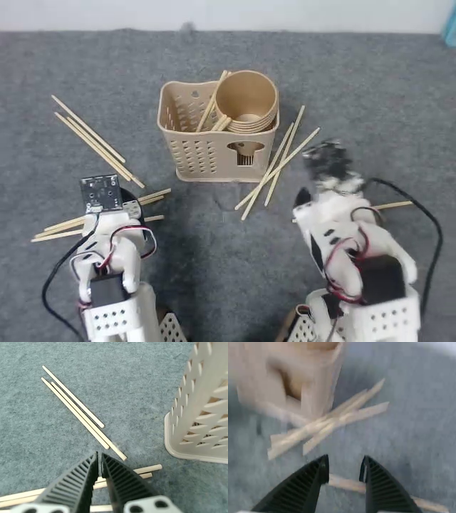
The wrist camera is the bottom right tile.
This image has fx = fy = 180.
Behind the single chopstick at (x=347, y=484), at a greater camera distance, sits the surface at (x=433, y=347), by 13.2 cm.
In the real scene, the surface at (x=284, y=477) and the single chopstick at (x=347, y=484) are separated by 8.5 cm, point to point.
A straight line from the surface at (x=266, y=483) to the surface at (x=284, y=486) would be 16.5 cm long.
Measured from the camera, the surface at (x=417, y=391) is 33.3 cm away.
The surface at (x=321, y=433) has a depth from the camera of 27.4 cm.
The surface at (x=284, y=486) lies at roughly 9.4 cm from the camera.
